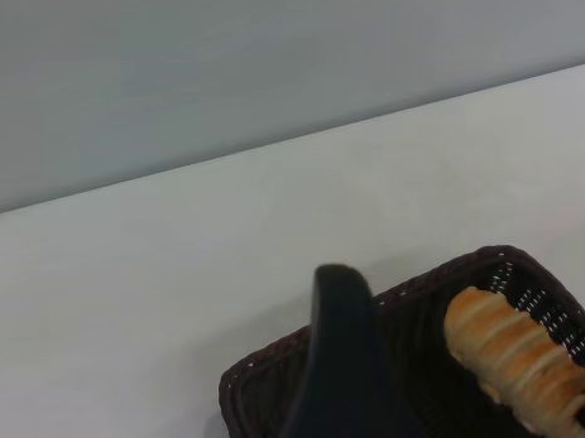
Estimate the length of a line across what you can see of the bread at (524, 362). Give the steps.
Physical size ≈ 6.6 cm
Endpoints: (492, 397), (549, 337)
Size in pixels = √((549 − 492)² + (397 − 337)²) = 83 px
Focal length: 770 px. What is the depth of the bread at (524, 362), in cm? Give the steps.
Distance = focal length × physical size ÷ size in pixels = 770 × 6.6 ÷ 83 = 61.2 cm
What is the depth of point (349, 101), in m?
0.91
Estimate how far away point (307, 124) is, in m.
0.92
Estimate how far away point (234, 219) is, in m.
0.81
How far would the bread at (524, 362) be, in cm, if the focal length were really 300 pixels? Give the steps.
Distance = focal length × physical size ÷ size in pixels = 300 × 6.6 ÷ 83 = 23.9 cm
